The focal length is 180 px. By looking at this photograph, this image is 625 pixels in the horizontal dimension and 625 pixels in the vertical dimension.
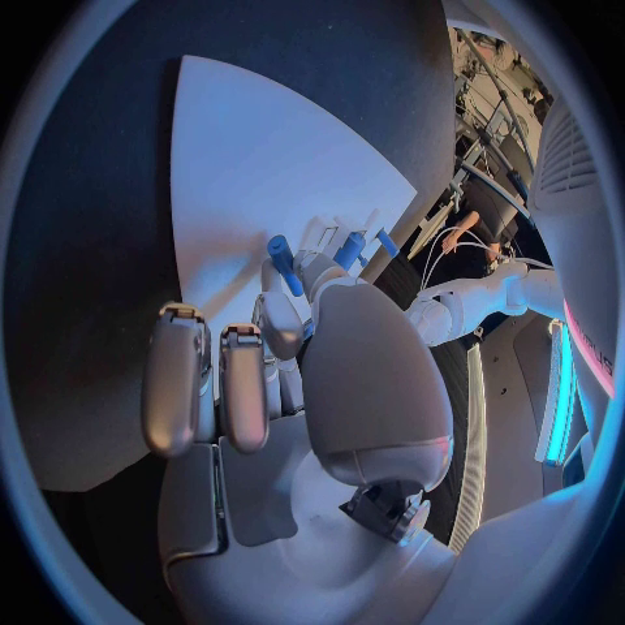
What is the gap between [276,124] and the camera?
0.068 m

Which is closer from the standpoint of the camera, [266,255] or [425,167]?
[266,255]

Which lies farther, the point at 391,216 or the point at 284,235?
the point at 391,216

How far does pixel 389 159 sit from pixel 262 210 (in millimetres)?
154

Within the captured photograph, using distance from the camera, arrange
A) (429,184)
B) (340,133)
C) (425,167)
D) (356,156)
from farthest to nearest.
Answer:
(429,184) > (425,167) > (356,156) > (340,133)

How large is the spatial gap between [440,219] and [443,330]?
1.444m

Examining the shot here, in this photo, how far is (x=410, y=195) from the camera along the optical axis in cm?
28.1

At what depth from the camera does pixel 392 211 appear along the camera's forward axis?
0.872 ft

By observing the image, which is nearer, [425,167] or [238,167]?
[238,167]

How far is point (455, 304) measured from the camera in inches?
12.64

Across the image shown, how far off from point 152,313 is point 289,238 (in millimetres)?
114

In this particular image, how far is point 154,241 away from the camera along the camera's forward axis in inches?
2.57

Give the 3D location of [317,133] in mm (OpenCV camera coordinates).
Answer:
(6, -87, 86)

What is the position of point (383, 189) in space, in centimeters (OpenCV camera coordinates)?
(9.6, -12.4, 19.0)

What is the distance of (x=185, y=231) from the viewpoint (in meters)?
0.075

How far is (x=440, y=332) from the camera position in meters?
0.327

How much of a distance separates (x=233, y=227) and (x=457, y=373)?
286.2cm

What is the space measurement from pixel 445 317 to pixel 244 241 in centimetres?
41.1

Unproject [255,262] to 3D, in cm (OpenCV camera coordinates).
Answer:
(-4.1, -3.1, 13.4)

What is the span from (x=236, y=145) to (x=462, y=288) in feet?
1.572

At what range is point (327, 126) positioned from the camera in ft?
0.281

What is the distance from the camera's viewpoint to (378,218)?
0.765ft

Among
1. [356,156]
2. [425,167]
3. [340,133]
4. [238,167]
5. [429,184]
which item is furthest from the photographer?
[429,184]
